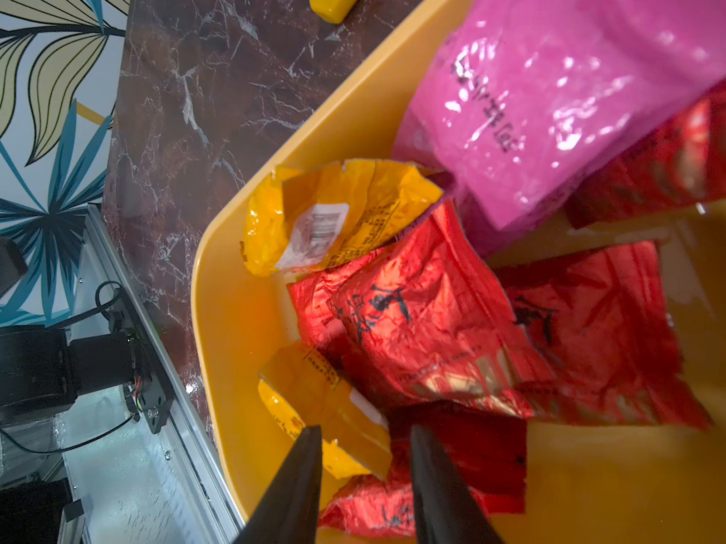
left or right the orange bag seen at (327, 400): left
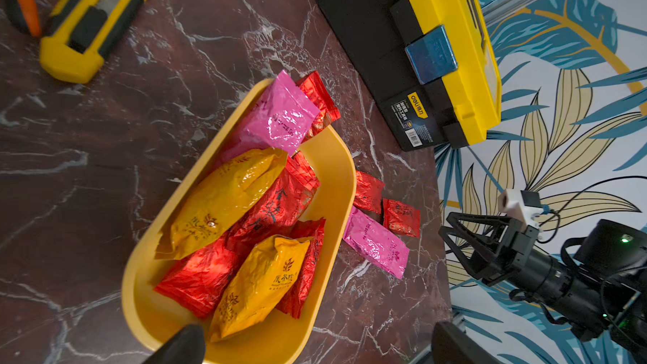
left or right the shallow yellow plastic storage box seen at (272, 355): left
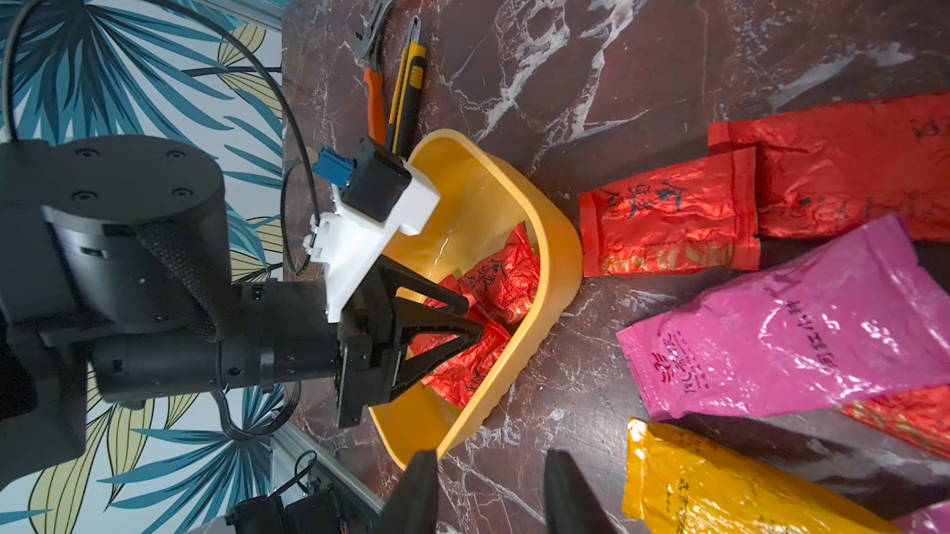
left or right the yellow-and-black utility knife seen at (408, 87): left
